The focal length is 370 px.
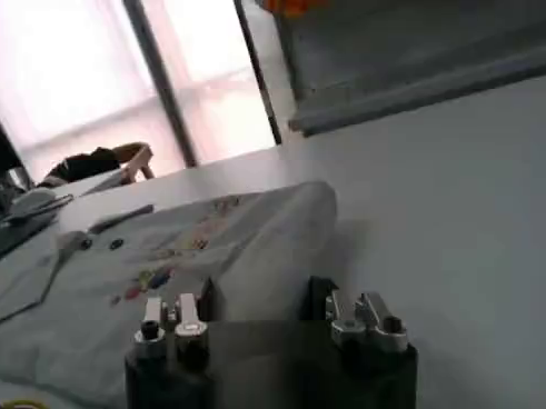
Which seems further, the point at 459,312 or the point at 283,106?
the point at 283,106

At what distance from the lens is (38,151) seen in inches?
85.94

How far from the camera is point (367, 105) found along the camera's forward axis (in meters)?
1.045

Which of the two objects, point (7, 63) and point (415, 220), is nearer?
point (415, 220)

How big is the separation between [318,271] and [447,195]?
0.119 m

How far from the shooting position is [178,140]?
6.202 ft

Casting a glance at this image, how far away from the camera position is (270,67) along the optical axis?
1611 millimetres

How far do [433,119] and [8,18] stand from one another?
2285mm

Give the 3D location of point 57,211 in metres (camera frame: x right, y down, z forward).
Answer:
(-0.421, 0.014, 0.690)

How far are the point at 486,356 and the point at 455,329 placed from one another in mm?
18

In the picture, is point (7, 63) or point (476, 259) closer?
point (476, 259)

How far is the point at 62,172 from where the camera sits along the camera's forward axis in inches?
68.32

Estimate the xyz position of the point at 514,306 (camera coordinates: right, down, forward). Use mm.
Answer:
(108, 46, 171)

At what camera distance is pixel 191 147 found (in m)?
1.895

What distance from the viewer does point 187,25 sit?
1643 mm

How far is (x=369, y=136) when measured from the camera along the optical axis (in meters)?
0.495

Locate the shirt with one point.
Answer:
[190,250]

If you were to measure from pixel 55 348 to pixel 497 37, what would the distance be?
4.783 ft
